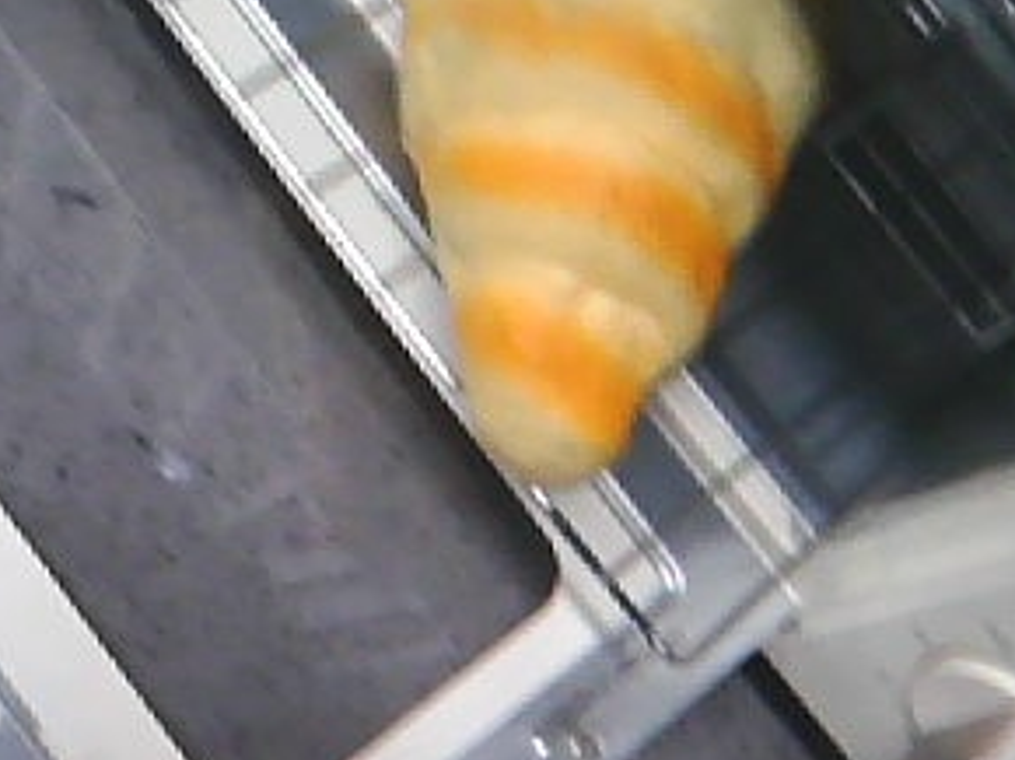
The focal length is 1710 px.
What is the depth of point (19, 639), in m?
0.317
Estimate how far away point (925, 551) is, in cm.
32.3
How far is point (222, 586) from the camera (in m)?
0.365
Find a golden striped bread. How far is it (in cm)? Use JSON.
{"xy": [607, 40], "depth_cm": 28.6}
